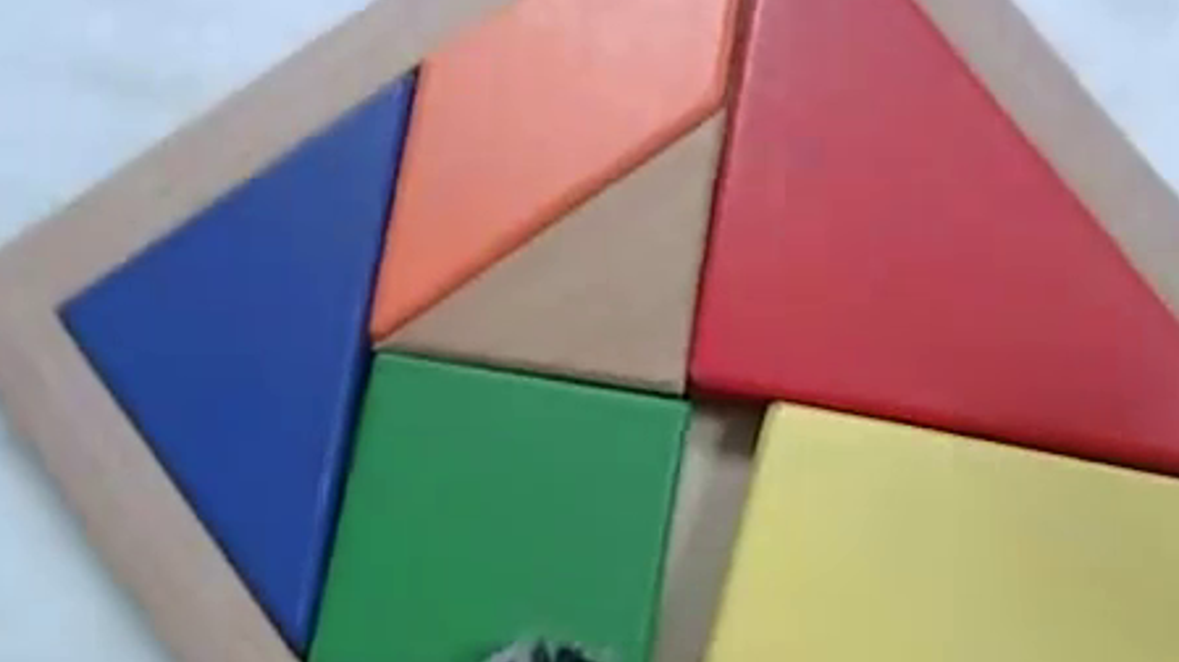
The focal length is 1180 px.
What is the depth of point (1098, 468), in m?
0.130
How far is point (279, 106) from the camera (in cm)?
14.4
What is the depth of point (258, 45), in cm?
14.8
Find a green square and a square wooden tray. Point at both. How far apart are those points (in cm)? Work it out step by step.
Green square: at (497, 510), depth ≈ 13.3 cm
Square wooden tray: at (150, 510), depth ≈ 13.5 cm
Offset across the image ≈ 3.9 cm
Depth offset = 13.5 − 13.3 = 0.2 cm
Straight-line distance = √(offset across the image² + depth offset²) = √(3.9² + 0.2²) = 3.9 cm
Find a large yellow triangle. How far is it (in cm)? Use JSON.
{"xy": [986, 631], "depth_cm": 12.8}
